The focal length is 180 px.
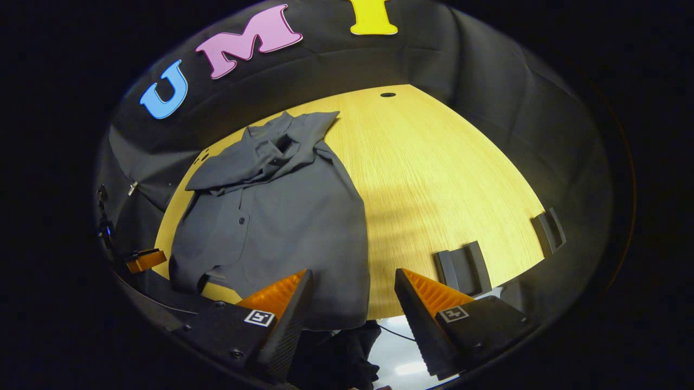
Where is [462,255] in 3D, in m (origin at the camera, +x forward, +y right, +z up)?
(0.159, 0.132, -0.074)

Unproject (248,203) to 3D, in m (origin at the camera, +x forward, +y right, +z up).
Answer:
(0.315, -0.205, -0.009)

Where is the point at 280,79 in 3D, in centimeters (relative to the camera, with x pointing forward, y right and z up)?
(45.6, -25.0, 49.8)

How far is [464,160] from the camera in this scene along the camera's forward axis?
0.246 meters

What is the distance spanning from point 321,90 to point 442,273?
72.8 cm

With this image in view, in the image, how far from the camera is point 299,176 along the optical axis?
1.047 ft

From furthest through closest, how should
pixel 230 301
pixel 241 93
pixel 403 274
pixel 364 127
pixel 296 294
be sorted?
pixel 241 93
pixel 364 127
pixel 230 301
pixel 403 274
pixel 296 294

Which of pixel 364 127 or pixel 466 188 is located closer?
pixel 466 188

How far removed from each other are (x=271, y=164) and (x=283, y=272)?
0.215 meters

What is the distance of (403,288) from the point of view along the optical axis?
0.111 meters

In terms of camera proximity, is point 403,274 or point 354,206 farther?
point 354,206

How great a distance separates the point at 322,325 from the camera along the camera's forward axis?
0.146 metres

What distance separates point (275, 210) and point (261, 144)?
16.7 centimetres

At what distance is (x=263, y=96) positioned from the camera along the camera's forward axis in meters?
0.508

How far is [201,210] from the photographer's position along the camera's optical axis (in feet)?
1.150

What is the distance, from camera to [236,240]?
26.3cm

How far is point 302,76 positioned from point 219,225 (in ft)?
1.993

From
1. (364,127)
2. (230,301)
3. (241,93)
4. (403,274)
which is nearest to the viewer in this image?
(403,274)

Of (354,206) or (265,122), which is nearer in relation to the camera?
(354,206)

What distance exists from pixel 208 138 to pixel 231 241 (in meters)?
0.727

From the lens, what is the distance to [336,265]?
0.194 m

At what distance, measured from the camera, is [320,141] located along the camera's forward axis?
1.143ft

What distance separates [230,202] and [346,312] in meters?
0.345
